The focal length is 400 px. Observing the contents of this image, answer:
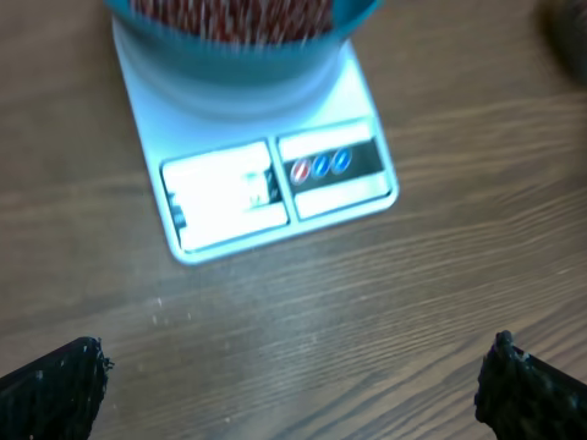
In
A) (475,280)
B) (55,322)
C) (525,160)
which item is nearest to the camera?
(55,322)

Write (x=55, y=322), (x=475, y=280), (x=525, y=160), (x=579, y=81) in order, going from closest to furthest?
(x=55, y=322), (x=475, y=280), (x=525, y=160), (x=579, y=81)

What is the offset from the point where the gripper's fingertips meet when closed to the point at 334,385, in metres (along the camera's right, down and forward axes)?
(0.025, 0.070, 0.152)

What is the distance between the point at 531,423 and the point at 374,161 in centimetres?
20.5

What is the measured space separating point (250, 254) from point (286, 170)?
0.193ft

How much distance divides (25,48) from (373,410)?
0.326 metres

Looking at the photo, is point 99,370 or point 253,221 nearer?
point 99,370

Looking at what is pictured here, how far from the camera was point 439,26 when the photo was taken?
326mm

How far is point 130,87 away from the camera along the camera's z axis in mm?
246

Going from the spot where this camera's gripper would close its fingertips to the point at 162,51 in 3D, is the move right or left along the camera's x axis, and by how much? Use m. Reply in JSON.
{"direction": "left", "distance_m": 0.063}

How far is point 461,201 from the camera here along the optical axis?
29.2 centimetres

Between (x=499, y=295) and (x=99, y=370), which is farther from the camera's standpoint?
(x=499, y=295)

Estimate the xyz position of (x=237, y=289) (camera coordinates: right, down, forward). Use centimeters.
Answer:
(-3.5, 4.3, 25.0)

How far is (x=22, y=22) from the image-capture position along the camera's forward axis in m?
0.267

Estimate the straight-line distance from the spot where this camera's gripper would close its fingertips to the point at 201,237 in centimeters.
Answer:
15.5

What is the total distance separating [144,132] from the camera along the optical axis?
0.241 metres

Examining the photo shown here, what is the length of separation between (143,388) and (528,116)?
0.346m

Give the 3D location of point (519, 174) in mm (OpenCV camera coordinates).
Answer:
(176, -36, 306)

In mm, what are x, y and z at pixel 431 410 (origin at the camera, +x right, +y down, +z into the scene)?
(89, 123, 253)

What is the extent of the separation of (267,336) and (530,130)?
264 millimetres

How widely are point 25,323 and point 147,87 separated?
15.5cm

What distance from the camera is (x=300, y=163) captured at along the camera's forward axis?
0.256m

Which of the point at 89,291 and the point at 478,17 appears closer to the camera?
the point at 89,291

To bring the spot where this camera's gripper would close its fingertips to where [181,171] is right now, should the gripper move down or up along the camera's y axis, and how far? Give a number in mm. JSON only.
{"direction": "up", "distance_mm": 63}

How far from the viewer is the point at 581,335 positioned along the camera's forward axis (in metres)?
0.283

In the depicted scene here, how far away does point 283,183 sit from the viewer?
0.252 meters

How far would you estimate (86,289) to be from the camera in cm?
23.5
